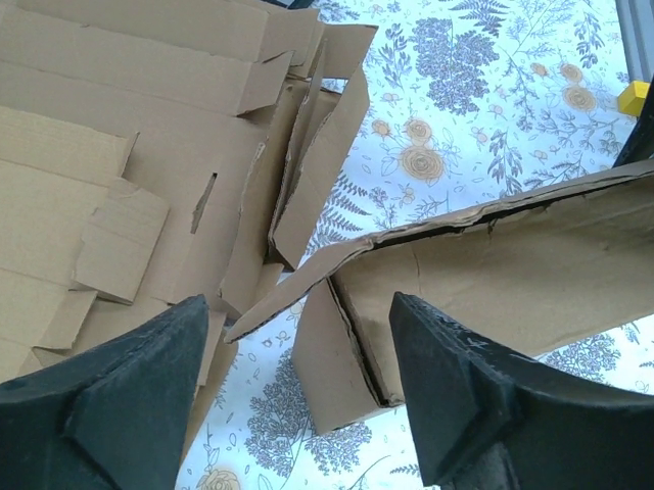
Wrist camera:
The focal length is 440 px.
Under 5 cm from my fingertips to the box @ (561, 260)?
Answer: Nope
